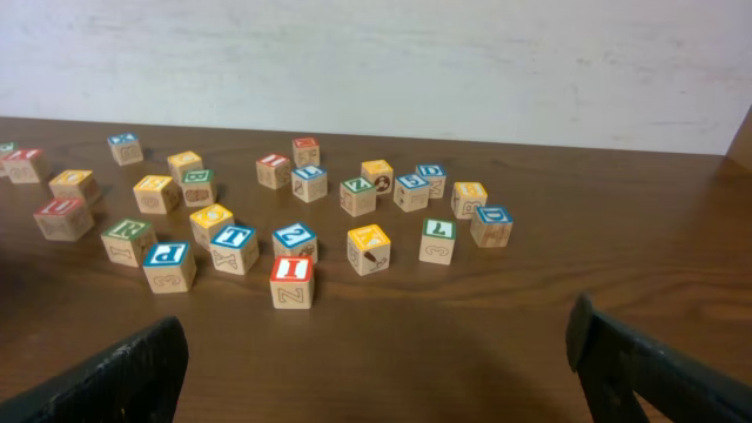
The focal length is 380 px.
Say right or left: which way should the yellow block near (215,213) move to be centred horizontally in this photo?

right

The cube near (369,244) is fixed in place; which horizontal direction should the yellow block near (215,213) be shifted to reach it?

right

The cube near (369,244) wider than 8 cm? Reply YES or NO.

NO

